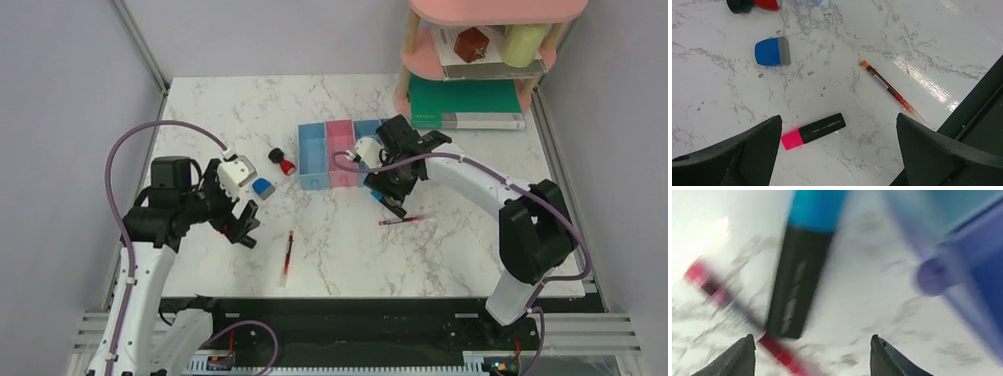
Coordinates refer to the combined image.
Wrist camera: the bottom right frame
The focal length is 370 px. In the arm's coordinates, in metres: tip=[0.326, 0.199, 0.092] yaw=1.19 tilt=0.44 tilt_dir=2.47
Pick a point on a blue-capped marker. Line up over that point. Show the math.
Blue-capped marker: pixel (802, 277)
Spot straight below the gripper: (796, 284)
Offset right in the image ≈ 0.004 m
Offset up in the image ≈ 0.004 m
Image right, in the arm's axes = (cos(yaw), sin(yaw)) = (cos(1.19), sin(1.19)) = (0.372, 0.928)
Image up, in the arm's axes = (-sin(yaw), cos(yaw)) = (-0.928, 0.372)
Move = offset right × image right + offset up × image up = 0.004 × (0.372, 0.928) + 0.004 × (-0.928, 0.372) = (-0.002, 0.005) m
New position = tip + move = (0.326, 0.199) + (-0.002, 0.005) = (0.324, 0.204) m
Distance to move = √((-0.002)² + 0.005²) = 0.005 m
Lined up before the move (within 0.02 m)? 0.005 < 0.02, so yes
